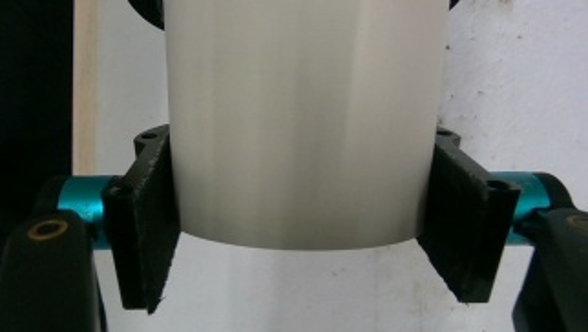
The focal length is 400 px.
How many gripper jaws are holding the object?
Two jaws are holding the object.
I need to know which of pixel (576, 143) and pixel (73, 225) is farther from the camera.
pixel (576, 143)
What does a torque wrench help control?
How tightly a bolt is turned
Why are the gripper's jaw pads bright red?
The jaw pads aren't red; they're black.
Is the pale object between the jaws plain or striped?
Plain
